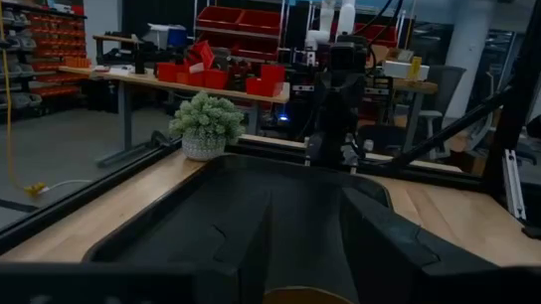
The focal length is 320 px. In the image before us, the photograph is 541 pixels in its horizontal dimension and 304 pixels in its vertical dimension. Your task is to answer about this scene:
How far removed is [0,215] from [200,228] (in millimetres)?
2097

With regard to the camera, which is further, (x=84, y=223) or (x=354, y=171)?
(x=354, y=171)

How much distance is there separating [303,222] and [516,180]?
0.466m

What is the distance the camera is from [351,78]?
56.7 cm

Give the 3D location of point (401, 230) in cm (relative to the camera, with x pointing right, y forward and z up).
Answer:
(3.0, 7.3, -1.8)

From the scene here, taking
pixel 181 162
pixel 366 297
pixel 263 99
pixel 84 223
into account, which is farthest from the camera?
pixel 263 99

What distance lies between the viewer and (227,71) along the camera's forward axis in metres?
2.087

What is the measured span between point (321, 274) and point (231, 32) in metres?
3.438

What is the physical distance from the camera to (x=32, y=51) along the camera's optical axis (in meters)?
3.837

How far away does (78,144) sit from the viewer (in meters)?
3.153

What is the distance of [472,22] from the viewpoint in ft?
14.487

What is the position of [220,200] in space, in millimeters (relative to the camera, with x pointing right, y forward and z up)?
(-84, 546, -81)

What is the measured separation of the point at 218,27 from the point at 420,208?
3.349 m

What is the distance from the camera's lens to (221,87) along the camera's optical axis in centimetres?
209.4

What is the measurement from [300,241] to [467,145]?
261.0 cm

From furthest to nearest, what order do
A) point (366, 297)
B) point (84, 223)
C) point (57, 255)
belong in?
point (84, 223) → point (57, 255) → point (366, 297)

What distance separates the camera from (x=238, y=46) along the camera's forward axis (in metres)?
3.554

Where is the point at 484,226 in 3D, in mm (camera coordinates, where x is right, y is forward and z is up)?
(379, 553, -131)

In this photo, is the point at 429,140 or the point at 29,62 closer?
the point at 429,140

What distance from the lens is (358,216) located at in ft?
0.282

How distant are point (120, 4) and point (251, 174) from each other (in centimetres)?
497.1

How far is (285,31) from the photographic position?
12.562 feet

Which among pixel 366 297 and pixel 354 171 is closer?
pixel 366 297
